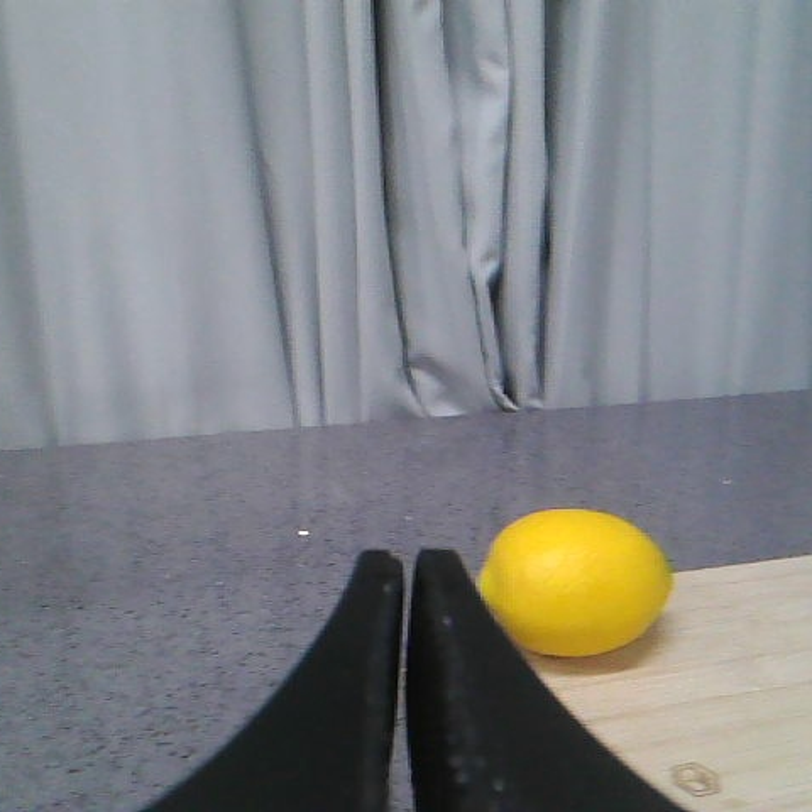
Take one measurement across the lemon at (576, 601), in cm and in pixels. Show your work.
Physical size: about 6.3 cm
Edges: (576, 510), (576, 657)
Size in pixels = 657 - 510 = 147 px
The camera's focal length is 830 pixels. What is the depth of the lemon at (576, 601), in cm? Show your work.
Distance from the camera = focal length * physical size / size in pixels = 830 * 6.3 / 147 = 35.6 cm
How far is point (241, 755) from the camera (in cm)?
6.8
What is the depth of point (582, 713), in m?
0.34
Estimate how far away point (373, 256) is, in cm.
69.4
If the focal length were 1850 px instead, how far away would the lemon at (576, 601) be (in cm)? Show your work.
Distance from the camera = focal length * physical size / size in pixels = 1850 * 6.3 / 147 = 79.3 cm
